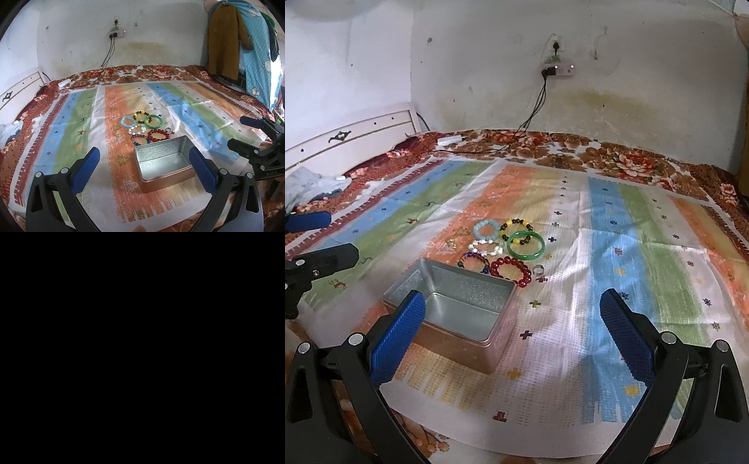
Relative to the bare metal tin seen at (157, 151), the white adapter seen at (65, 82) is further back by 549 millimetres.
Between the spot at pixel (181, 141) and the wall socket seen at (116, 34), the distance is 1073 millimetres.
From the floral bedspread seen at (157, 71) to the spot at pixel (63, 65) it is 1019 millimetres.
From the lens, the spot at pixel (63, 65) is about 842 millimetres away.
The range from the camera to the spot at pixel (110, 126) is 406 millimetres.
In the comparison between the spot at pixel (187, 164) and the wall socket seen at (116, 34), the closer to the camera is the spot at pixel (187, 164).
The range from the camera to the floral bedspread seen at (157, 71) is 1028 millimetres.
